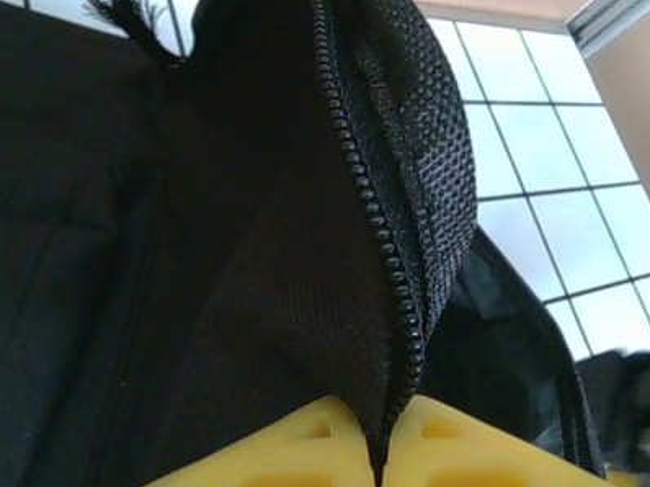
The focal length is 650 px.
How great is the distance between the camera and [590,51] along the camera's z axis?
0.79 metres

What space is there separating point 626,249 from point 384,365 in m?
0.63

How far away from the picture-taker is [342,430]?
0.08 m

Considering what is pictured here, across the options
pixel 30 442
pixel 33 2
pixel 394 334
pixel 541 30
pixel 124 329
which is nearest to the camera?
pixel 394 334

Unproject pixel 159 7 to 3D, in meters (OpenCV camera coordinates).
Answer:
(-0.124, -0.176, 0.477)

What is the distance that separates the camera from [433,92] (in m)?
0.09

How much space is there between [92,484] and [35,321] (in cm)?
8.0

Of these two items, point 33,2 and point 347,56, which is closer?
point 347,56

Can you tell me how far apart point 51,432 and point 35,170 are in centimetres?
13.3

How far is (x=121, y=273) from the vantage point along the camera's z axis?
1.137 feet

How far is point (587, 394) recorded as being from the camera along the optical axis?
348 mm

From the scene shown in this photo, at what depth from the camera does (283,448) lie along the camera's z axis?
0.08 meters

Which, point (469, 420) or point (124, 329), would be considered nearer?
point (469, 420)

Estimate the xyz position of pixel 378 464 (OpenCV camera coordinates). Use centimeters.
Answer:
(0.6, 2.5, 7.4)

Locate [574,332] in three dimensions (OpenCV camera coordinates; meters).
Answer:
(0.216, 0.077, 0.554)

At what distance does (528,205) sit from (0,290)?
1.450 feet

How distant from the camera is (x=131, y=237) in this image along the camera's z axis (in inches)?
13.77

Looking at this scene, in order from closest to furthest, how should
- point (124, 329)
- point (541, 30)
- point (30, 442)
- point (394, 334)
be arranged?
point (394, 334) < point (30, 442) < point (124, 329) < point (541, 30)

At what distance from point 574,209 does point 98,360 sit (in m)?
0.47

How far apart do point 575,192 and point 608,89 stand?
0.791 ft

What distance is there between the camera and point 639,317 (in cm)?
60.3

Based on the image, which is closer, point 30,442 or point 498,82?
point 30,442

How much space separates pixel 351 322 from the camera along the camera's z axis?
8.6cm
